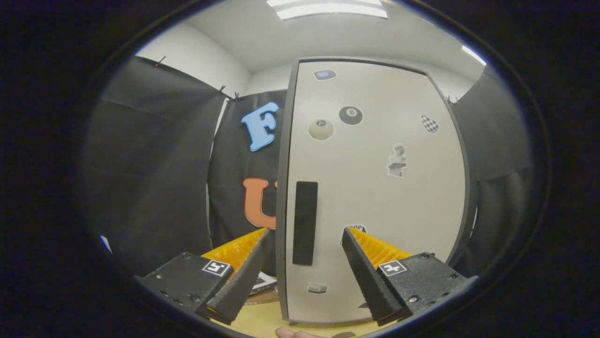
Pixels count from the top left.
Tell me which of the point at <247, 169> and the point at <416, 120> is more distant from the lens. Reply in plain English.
Between the point at <247, 169> and the point at <416, 120>, the one lying at greater depth is the point at <247, 169>.
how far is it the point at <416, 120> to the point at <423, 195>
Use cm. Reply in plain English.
Going straight from the point at <416, 120> to the point at <423, 195> covers 15.9cm.
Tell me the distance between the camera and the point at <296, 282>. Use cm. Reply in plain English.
The z-distance from the camera to the point at <296, 282> is 20.3cm.
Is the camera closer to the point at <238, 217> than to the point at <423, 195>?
no
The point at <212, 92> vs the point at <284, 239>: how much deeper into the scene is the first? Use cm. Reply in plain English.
The additional distance from the camera to the point at <212, 92>, beyond the point at <284, 239>, is 81.0cm.
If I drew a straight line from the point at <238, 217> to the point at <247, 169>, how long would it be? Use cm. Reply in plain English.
The distance from the point at <238, 217> to the point at <247, 169> is 39.2cm.
